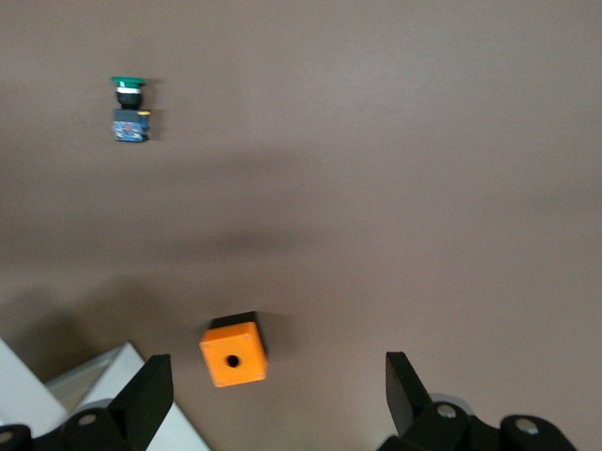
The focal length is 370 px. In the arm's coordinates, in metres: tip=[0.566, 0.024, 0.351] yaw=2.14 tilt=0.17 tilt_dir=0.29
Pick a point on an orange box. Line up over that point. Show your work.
Orange box: at (233, 353)
Going straight down, the gripper lands at: (304, 199)
Offset right in the picture ≈ -0.100 m
Offset up in the picture ≈ -0.207 m
Picture right, in the arm's axes = (cos(yaw), sin(yaw)) = (cos(2.14), sin(2.14)) = (-0.539, 0.842)
Picture up, in the arm's axes = (-sin(yaw), cos(yaw)) = (-0.842, -0.539)
Move = offset right × picture right + offset up × picture up = -0.100 × (-0.539, 0.842) + (-0.207) × (-0.842, -0.539) = (0.228, 0.027) m
New position = tip + move = (0.566, 0.024) + (0.228, 0.027) = (0.794, 0.051) m
Length of the move = √(0.228² + 0.027²) = 0.230 m
Lined up to begin with (within 0.02 m)? 0.230 ≥ 0.02, so no
